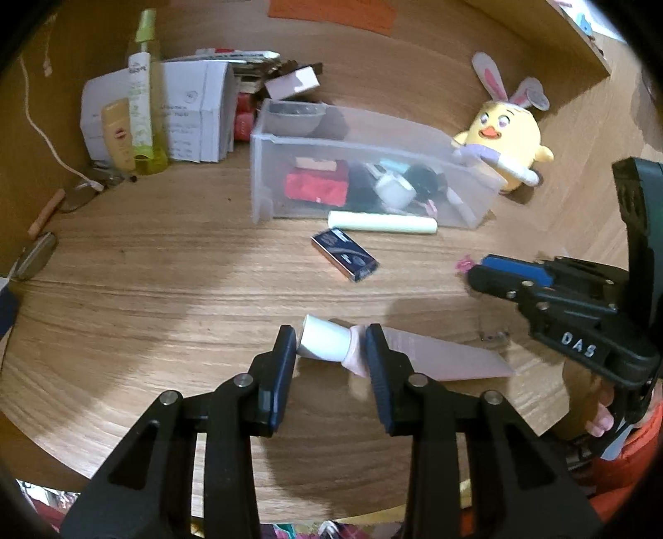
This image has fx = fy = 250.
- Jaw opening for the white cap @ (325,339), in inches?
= 0.9
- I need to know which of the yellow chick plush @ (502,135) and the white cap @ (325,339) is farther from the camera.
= yellow chick plush
